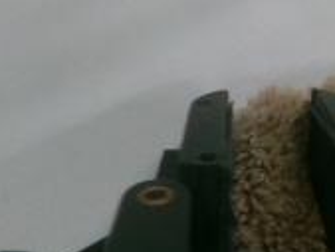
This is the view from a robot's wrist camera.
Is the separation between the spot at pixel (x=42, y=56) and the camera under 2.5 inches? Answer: no
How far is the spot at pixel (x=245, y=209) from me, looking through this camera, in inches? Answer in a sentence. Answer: In this image, the depth of the spot at pixel (x=245, y=209) is roughly 3.6 inches.
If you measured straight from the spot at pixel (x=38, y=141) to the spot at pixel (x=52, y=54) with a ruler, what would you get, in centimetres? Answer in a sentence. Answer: The spot at pixel (x=38, y=141) and the spot at pixel (x=52, y=54) sit about 2.5 centimetres from each other.
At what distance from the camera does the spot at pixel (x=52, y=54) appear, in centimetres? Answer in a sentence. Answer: The distance between the lens and the spot at pixel (x=52, y=54) is 12.3 centimetres.
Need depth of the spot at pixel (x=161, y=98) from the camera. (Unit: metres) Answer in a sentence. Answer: The depth of the spot at pixel (x=161, y=98) is 0.121 metres.
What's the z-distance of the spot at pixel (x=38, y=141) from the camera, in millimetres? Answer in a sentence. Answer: The distance between the lens and the spot at pixel (x=38, y=141) is 114 millimetres.
